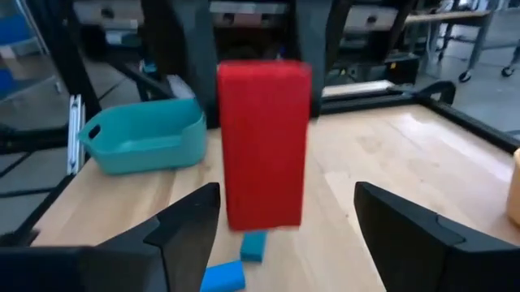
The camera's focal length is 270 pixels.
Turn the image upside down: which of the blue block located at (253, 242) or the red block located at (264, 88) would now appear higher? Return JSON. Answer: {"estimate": "the blue block"}
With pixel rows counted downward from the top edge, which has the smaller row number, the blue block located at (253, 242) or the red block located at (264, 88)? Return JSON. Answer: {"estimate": "the red block"}
